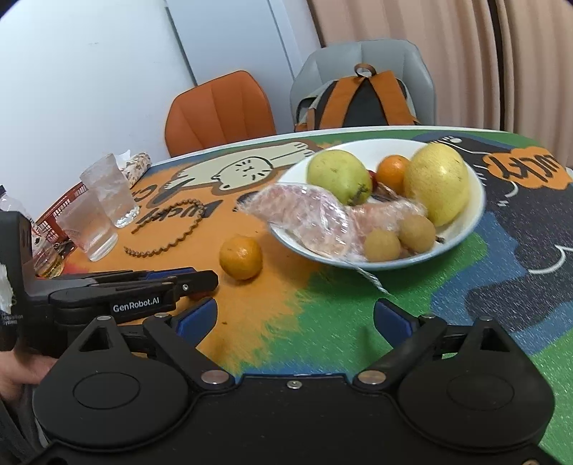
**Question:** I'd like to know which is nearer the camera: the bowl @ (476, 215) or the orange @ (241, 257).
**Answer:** the bowl

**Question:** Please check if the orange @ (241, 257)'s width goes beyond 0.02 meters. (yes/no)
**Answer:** yes

